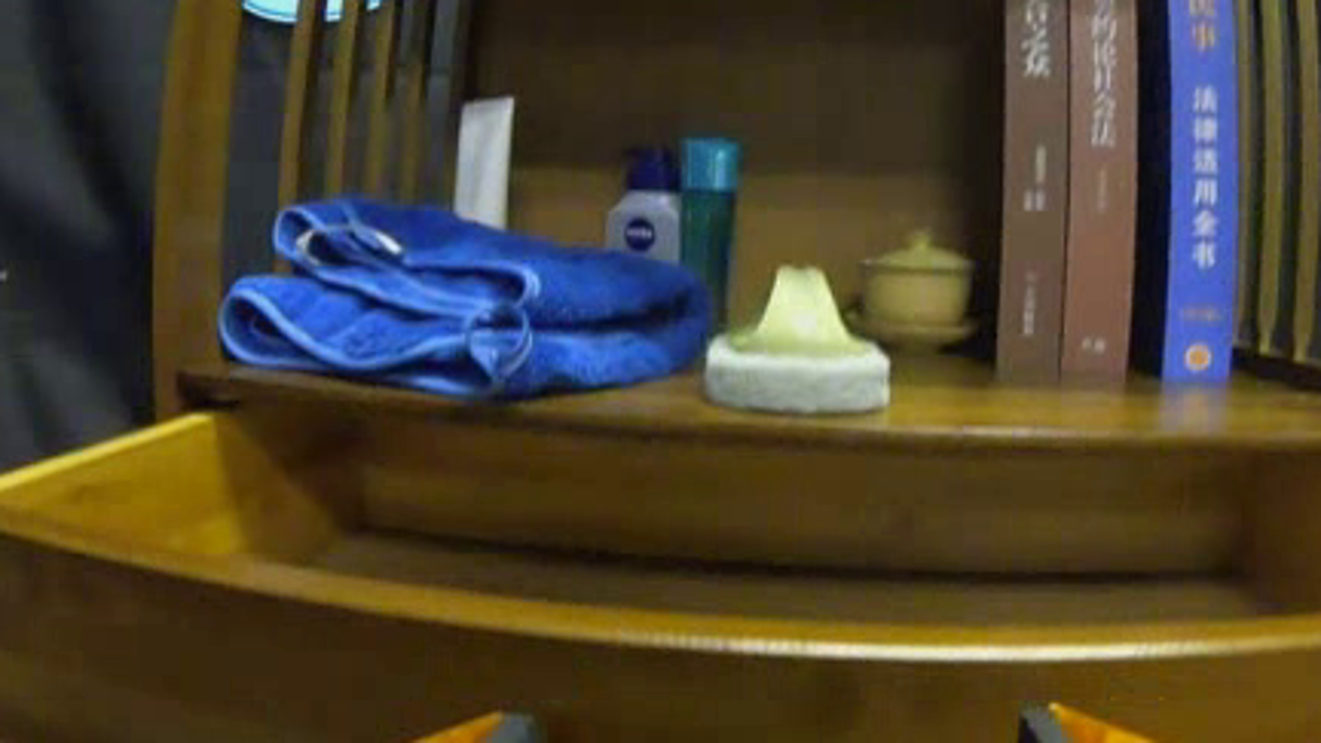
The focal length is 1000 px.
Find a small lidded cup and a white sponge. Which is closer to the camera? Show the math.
Small lidded cup: at (915, 285), depth ≈ 61.3 cm
White sponge: at (796, 377), depth ≈ 37.5 cm
Depths: 37.5 < 61.3
Answer: white sponge
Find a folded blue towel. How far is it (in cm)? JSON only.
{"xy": [463, 301], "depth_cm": 40.2}
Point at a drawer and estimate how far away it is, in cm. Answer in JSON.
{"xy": [799, 683], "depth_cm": 17.3}
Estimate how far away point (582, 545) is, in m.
0.506
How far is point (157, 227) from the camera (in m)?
0.364
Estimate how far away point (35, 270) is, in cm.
103.9
